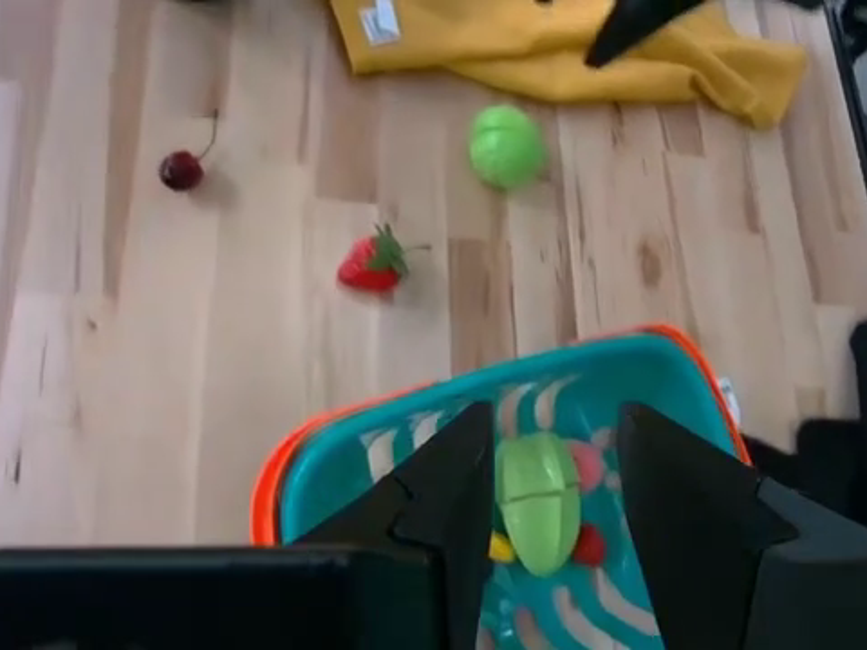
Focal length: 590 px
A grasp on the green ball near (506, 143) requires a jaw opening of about 4.9 cm.
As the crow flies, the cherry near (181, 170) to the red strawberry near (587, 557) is 31.4 cm.
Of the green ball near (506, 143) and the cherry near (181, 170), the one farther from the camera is the green ball.
